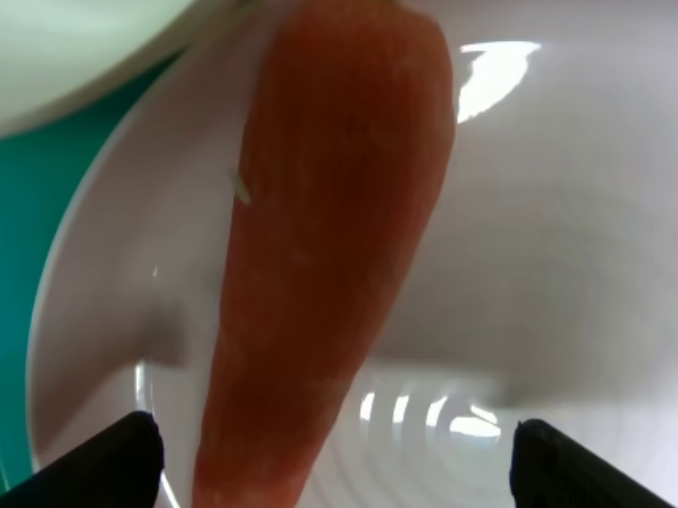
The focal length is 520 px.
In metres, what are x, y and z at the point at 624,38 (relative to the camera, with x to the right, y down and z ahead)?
(0.048, -0.036, 0.087)

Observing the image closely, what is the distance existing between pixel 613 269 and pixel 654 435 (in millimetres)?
39

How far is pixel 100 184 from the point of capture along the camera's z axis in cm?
8.3

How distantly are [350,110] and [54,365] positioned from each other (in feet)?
0.233

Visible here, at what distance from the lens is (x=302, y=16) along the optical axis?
7.3cm

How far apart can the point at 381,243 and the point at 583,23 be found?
51 mm

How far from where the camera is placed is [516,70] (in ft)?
0.295

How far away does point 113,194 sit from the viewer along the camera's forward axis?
0.281ft

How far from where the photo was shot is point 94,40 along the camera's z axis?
9.4 cm

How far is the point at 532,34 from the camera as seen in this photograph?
0.088 metres

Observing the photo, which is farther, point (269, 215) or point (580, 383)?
point (580, 383)

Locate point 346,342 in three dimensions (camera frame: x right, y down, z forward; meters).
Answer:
(0.001, 0.015, 0.086)

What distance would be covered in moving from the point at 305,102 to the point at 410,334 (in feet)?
0.178

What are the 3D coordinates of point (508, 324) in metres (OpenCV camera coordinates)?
(0.034, 0.014, 0.104)

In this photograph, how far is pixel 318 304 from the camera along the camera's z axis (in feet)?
0.267

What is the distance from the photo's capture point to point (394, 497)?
0.116 meters

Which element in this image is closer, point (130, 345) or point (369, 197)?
point (369, 197)

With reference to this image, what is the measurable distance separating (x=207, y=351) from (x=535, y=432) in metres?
0.066

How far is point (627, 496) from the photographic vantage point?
0.212ft

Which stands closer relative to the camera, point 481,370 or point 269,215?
point 269,215

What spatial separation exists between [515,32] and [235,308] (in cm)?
6.6
